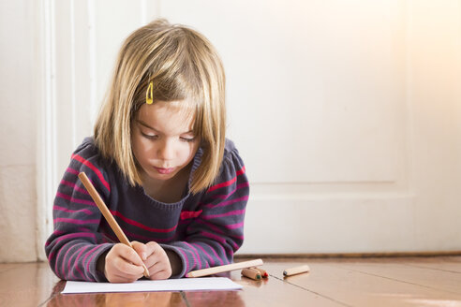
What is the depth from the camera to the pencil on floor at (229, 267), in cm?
129.6
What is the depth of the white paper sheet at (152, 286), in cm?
118.9
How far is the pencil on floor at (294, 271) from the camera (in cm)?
138.3
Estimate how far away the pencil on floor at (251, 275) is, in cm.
132.4
